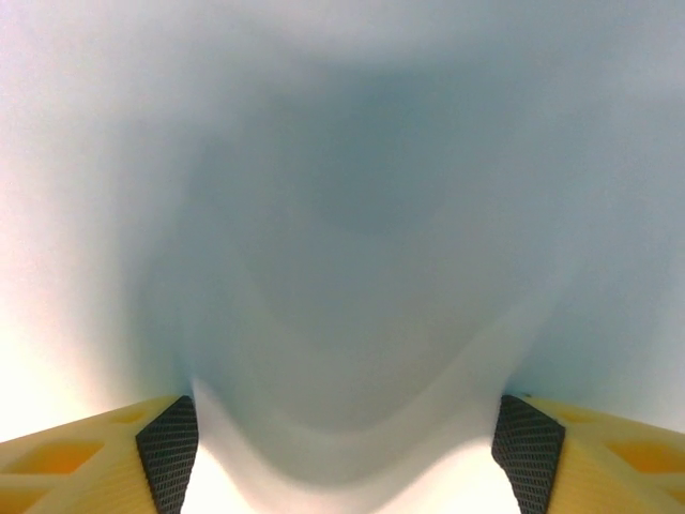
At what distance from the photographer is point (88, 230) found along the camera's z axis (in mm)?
84

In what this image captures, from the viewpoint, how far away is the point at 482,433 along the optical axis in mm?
93

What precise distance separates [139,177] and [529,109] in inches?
2.89

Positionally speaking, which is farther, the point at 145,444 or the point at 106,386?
the point at 106,386

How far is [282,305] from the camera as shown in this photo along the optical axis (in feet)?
0.283

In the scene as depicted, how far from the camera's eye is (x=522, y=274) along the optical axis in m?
0.083

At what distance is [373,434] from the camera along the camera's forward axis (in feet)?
0.309

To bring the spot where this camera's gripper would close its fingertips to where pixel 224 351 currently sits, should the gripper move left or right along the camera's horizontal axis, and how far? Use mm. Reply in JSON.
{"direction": "left", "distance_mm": 27}

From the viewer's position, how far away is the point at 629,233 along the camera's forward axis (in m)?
0.080

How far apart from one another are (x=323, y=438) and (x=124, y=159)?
72mm

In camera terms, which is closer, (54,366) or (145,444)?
(145,444)

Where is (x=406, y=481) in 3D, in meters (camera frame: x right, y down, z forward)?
(0.015, 0.051, 0.097)

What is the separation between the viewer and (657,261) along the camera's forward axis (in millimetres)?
81

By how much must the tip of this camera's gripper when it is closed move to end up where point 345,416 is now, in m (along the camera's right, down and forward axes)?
(-0.001, 0.000, 0.000)

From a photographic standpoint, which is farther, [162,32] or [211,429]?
[211,429]

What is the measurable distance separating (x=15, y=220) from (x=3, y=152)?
0.013m

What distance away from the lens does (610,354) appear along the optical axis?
3.41 inches

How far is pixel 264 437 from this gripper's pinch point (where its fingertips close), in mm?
20

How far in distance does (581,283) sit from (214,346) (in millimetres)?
77

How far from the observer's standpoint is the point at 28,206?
0.271 feet

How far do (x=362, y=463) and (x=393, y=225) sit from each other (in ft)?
0.184

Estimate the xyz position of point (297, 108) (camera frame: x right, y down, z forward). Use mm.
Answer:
(-9, -28, 76)

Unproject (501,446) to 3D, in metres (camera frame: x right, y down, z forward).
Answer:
(0.035, 0.041, 0.094)

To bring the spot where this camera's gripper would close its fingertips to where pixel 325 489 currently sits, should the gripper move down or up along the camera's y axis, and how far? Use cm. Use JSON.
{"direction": "down", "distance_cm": 2.0}

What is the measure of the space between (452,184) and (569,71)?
0.028 meters
